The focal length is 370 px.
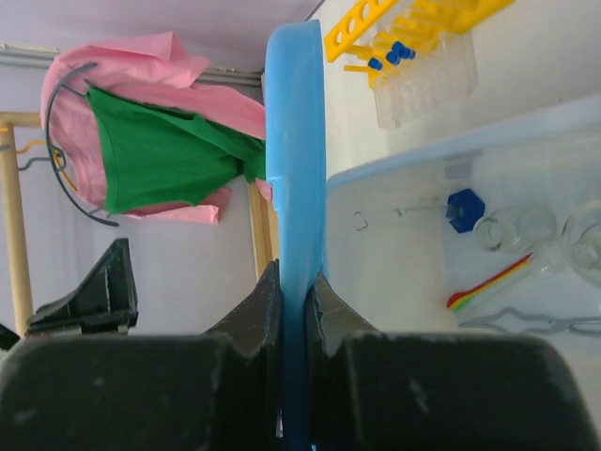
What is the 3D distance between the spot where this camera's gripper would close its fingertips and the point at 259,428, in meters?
0.10

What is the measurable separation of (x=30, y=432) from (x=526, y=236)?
456 millimetres

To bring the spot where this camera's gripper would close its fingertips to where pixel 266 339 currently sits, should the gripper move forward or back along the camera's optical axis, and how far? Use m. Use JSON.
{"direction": "back", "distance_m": 0.077}

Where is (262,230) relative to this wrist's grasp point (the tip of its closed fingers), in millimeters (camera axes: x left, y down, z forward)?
(102, -6, 859)

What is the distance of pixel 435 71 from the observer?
48.5 cm

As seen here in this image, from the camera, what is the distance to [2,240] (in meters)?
0.74

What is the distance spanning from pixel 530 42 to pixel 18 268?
85.1 centimetres

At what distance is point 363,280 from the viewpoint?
0.44 meters

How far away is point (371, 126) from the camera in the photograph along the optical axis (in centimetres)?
61.3

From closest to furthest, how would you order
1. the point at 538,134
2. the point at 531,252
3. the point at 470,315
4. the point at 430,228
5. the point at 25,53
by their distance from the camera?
the point at 538,134 < the point at 531,252 < the point at 470,315 < the point at 430,228 < the point at 25,53

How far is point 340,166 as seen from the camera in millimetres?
705

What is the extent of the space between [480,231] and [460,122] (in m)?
0.17

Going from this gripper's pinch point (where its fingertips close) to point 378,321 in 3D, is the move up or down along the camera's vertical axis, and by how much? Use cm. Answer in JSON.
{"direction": "down", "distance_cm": 10.1}

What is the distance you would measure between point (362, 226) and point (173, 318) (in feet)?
2.15

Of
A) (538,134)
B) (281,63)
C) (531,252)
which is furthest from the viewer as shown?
(531,252)

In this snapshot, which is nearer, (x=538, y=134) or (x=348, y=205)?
(x=538, y=134)

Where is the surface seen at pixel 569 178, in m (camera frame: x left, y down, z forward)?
(-0.264, -0.048, 0.356)

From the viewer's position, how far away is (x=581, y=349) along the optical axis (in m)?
0.36

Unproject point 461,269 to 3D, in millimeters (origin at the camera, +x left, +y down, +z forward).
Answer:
(-211, 56, 478)

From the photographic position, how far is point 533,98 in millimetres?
379

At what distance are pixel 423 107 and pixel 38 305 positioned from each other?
851 mm

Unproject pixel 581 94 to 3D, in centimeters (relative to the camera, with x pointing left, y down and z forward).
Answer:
(-26.4, -12.4, 34.1)

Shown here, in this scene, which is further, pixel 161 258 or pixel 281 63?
pixel 161 258

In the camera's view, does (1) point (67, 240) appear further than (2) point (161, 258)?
No

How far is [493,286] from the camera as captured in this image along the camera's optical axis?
439 millimetres

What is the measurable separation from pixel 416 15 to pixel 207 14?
1.623 feet

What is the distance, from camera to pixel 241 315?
0.296ft
